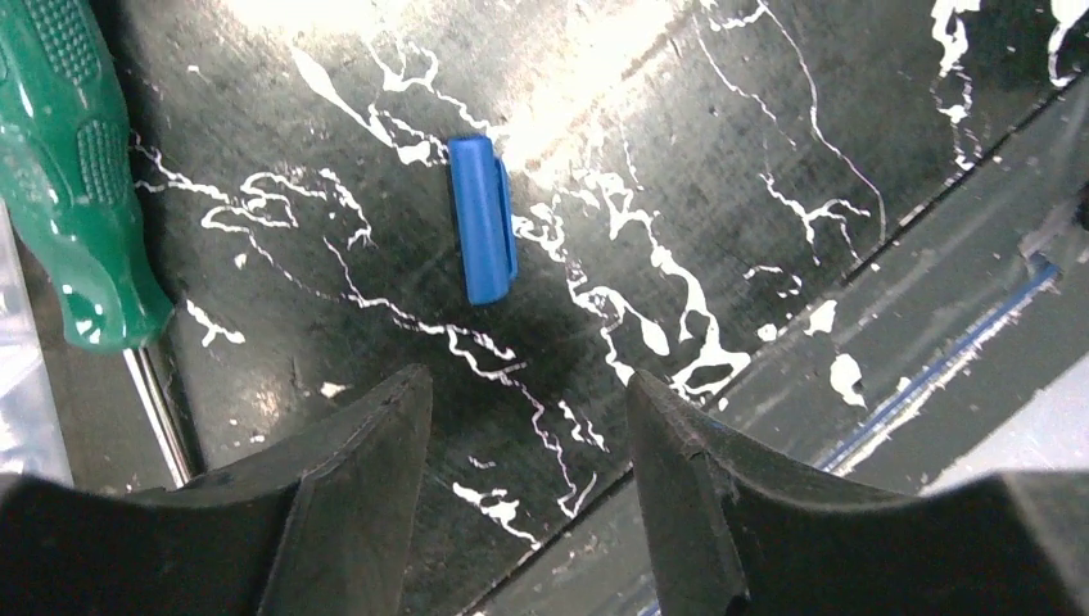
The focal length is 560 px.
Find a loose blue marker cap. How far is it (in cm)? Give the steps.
Position in the image: (484, 218)
Opposite edges: (474, 135), (494, 302)
Size in pixels = sqrt((494 - 474)^2 + (302 - 135)^2) = 168 px
Real size ≈ 4.3 cm
Distance from the camera = focal length * real size / size in pixels = 560 * 4.3 / 168 = 14.3 cm
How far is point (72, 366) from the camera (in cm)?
13.7
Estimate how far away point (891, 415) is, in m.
0.222
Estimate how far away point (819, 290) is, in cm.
18.9
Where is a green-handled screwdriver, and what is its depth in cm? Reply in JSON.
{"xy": [71, 193], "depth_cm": 10.6}
